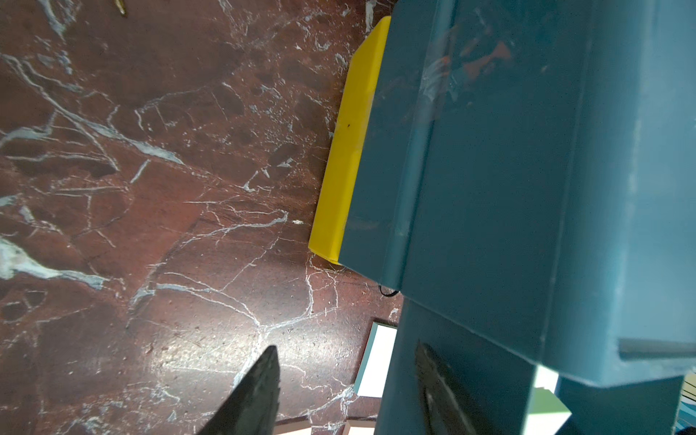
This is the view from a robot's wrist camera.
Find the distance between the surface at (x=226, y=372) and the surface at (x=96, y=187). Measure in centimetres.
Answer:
18.1
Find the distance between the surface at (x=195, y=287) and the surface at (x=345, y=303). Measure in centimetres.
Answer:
15.3
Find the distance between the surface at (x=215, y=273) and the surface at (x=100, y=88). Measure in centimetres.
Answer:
15.9
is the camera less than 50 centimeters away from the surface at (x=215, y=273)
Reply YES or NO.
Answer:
YES
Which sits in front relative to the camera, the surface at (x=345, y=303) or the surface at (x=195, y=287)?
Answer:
surface at (x=195, y=287)
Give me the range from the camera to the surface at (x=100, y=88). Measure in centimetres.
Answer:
18.4
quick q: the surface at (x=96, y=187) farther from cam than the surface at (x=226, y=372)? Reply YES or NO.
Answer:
NO
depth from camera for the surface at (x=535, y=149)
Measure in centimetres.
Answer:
7.1
